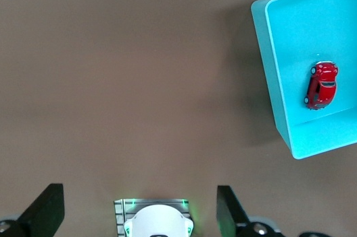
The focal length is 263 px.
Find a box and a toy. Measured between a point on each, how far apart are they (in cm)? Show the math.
Box: pixel (273, 82), depth ≈ 49.6 cm
Toy: pixel (320, 85), depth ≈ 53.5 cm
Gap across the image ≈ 11.6 cm
Depth gap = 53.5 - 49.6 = 3.9 cm
Total distance = √(gap across the image² + depth gap²) = √(11.6² + 3.9²) = 12.2 cm
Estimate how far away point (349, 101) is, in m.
0.586
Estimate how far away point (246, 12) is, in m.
0.509
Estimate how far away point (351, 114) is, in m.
0.572
